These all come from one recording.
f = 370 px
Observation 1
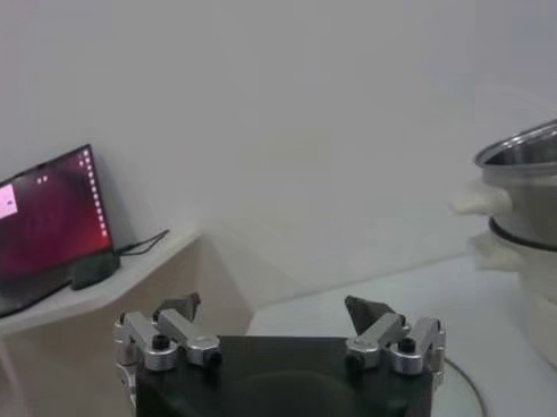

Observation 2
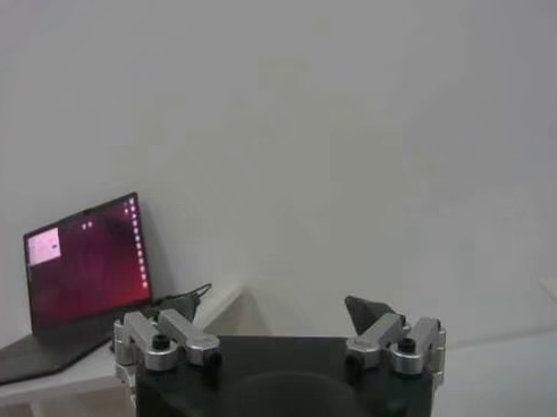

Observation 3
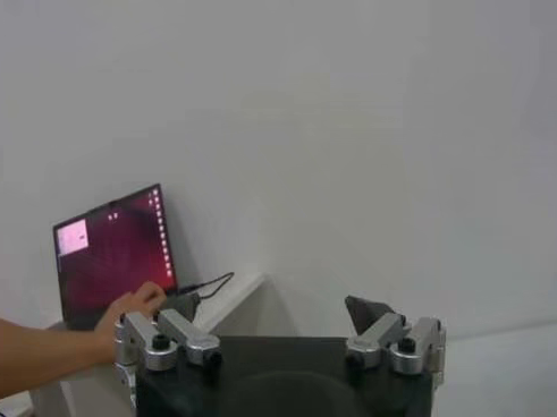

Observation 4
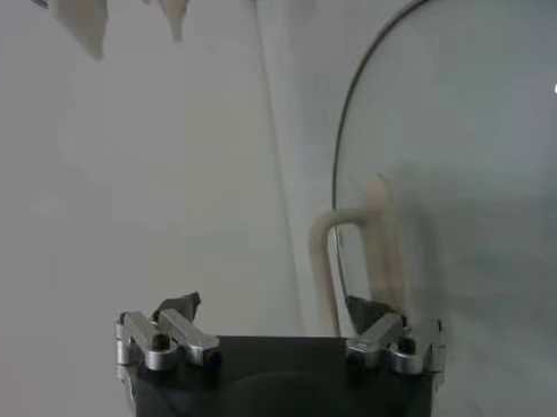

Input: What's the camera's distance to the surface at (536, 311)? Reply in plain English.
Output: About 6.4 in.
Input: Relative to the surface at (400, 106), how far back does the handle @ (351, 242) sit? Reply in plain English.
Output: The handle @ (351, 242) is farther by 4.4 in.
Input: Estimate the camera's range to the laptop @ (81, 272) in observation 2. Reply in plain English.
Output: I'd estimate 33.4 in.
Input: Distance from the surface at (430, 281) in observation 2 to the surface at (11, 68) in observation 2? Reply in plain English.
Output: Best guess: 41.8 in.
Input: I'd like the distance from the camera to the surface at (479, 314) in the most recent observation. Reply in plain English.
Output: The depth is 7.7 in.
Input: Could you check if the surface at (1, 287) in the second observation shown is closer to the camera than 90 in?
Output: yes
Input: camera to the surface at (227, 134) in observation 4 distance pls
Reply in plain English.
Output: Close to 22.8 in.
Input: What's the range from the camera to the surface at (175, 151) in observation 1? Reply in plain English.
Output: It's roughly 31.2 in from the lens.
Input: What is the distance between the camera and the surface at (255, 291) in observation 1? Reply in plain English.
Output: Roughly 32.8 in from the viewpoint.
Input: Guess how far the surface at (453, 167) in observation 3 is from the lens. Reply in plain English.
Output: Approximately 25.6 in.
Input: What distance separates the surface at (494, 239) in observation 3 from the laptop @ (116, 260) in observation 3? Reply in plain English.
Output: Around 31.1 in, point to point.
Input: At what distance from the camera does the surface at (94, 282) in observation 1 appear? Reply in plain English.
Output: About 22.5 in from the camera.
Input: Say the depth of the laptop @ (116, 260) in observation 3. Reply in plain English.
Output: Its depth is about 34.3 in.
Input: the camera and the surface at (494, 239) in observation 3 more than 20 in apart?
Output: yes
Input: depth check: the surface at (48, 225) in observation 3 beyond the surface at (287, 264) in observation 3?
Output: yes
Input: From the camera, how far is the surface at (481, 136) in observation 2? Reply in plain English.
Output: Roughly 24.7 in from the viewpoint.
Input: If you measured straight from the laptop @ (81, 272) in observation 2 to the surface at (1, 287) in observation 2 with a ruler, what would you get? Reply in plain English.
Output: They're about 13.9 in apart.
